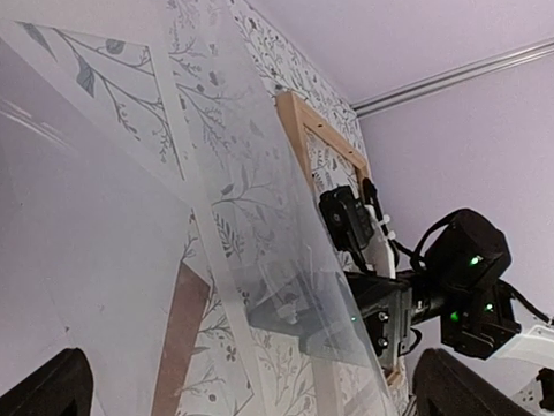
camera-to-point at [10, 256] distance ... 15.8 cm.
camera range to the point at [403, 83] ... 89.8 cm.
lens-to-point at [344, 143] distance ... 64.9 cm.
the point at [376, 33] minus the point at [121, 208] depth ... 43.8 cm.
